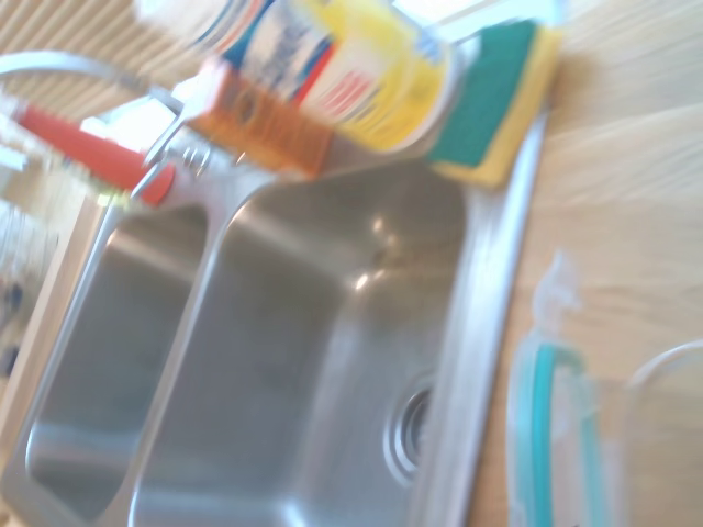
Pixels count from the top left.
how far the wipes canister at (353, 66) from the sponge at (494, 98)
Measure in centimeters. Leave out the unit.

10.0

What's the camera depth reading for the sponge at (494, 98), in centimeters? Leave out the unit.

42.2

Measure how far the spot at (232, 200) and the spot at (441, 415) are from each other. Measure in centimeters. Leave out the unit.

41.6

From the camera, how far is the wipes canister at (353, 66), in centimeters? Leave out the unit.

45.3

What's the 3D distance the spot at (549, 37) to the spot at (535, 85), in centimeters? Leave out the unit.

3.0

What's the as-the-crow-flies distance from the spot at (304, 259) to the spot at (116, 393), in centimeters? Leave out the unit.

44.3

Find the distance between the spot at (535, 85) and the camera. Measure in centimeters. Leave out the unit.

41.5

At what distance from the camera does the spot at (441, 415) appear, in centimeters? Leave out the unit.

39.8

